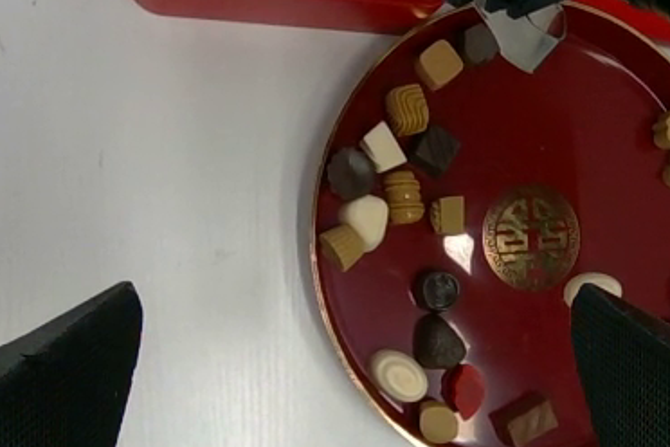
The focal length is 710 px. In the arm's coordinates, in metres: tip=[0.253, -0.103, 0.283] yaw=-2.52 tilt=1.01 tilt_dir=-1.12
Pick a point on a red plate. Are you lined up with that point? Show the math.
Red plate: pixel (562, 128)
Going straight down, the gripper lands at: (233, 300)
Gap right in the image ≈ 0.214 m
Gap up in the image ≈ 0.114 m
Image right, in the arm's axes = (cos(yaw), sin(yaw)) = (cos(-2.52), sin(-2.52)) = (-0.813, -0.582)
Image up, in the arm's axes = (-sin(yaw), cos(yaw)) = (0.582, -0.813)
Move = gap right × image right + gap up × image up = 0.214 × (-0.813, -0.582) + 0.114 × (0.582, -0.813) = (-0.108, -0.217) m
Target = tip + move = (0.253, -0.103) + (-0.108, -0.217) = (0.145, -0.320) m
Length of the move = √((-0.108)² + (-0.217)²) = 0.242 m
Lined up (within 0.02 m)? 0.242 ≥ 0.02, so no
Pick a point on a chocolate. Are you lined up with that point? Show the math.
Chocolate: pixel (438, 348)
Going straight down, the gripper lands at: (233, 300)
Gap right in the image ≈ 0.119 m
Gap up in the image ≈ -0.029 m
Image right, in the arm's axes = (cos(yaw), sin(yaw)) = (cos(-2.52), sin(-2.52)) = (-0.813, -0.582)
Image up, in the arm's axes = (-sin(yaw), cos(yaw)) = (0.582, -0.813)
Move = gap right × image right + gap up × image up = 0.119 × (-0.813, -0.582) + (-0.029) × (0.582, -0.813) = (-0.114, -0.046) m
Target = tip + move = (0.253, -0.103) + (-0.114, -0.046) = (0.139, -0.149) m
Length of the move = √((-0.114)² + (-0.046)²) = 0.123 m
Lined up (within 0.02 m)? 0.123 ≥ 0.02, so no
